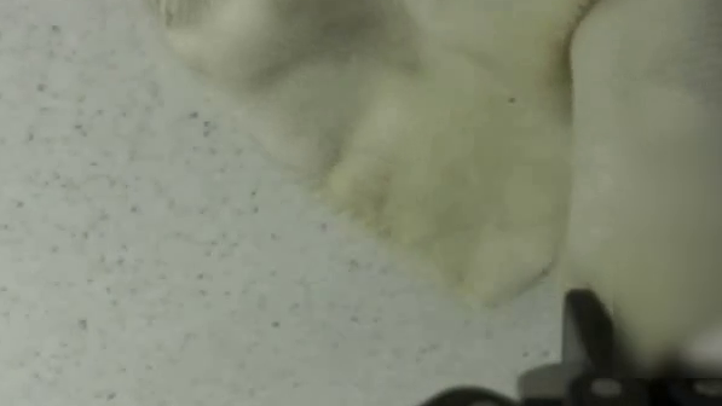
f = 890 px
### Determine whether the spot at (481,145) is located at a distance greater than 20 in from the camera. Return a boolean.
False

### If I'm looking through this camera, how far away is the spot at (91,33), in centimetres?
Around 23.0 cm.

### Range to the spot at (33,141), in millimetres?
Around 241 mm.

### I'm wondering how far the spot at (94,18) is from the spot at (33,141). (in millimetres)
Around 38 mm.

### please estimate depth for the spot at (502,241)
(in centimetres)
Around 25.1 cm.

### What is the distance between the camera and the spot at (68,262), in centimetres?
Around 25.7 cm.

